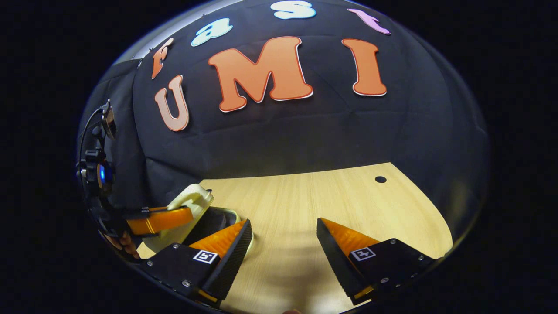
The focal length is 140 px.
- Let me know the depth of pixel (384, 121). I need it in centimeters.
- Estimated at 43.6 cm.
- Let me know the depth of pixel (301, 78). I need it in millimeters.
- Roughly 389 mm from the viewpoint.
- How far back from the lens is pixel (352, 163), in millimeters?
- I'd estimate 586 mm.
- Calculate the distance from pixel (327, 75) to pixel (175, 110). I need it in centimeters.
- 68.4 cm or so.
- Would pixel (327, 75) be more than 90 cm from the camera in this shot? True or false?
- false
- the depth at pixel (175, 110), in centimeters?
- Its depth is about 49.4 cm.
